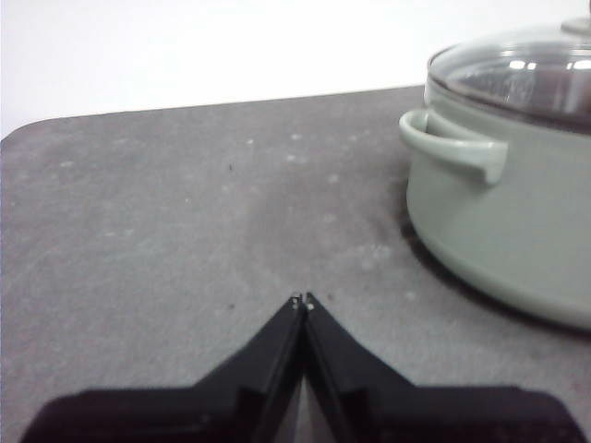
What's the spacing between the jaw tips and the steamer at <517, 204>, in cm? Round it.

17 cm, roughly.

